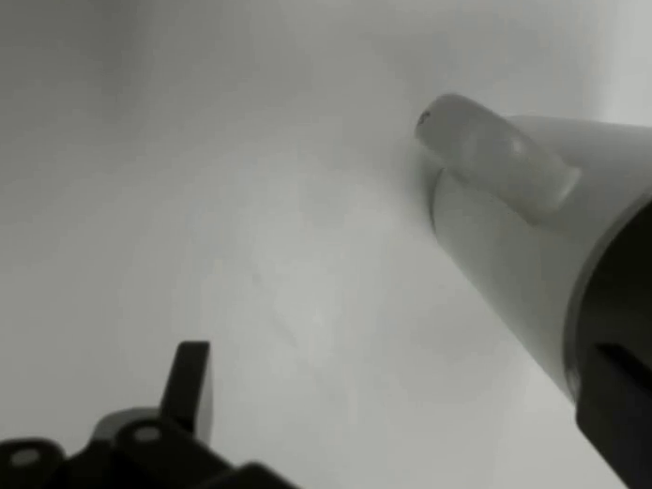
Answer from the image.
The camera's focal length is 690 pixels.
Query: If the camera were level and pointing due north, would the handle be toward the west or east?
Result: east
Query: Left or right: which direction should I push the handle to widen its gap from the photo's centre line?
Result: right
